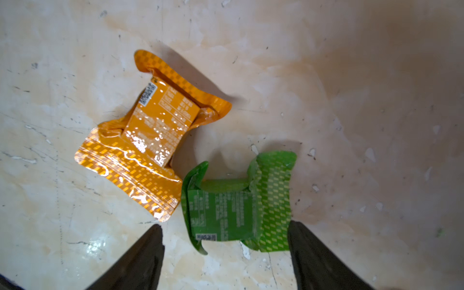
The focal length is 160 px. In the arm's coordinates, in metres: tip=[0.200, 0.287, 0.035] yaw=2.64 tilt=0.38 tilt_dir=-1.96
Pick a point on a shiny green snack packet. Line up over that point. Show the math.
Shiny green snack packet: at (238, 205)
Where the gripper would land: (227, 227)
Gap right in the image ≈ 0.006 m
Gap up in the image ≈ 0.014 m
Image right, in the arm's axes = (cos(yaw), sin(yaw)) = (cos(2.64), sin(2.64)) = (-0.877, 0.481)
Image up, in the arm's axes = (-sin(yaw), cos(yaw)) = (-0.481, -0.877)
Move = gap right × image right + gap up × image up = 0.006 × (-0.877, 0.481) + 0.014 × (-0.481, -0.877) = (-0.012, -0.009) m
Goal = tip + move = (0.200, 0.287) + (-0.012, -0.009) = (0.188, 0.278) m
Length of the move = √((-0.012)² + (-0.009)²) = 0.015 m
Already lined up (within 0.02 m)? 0.015 < 0.02, so yes
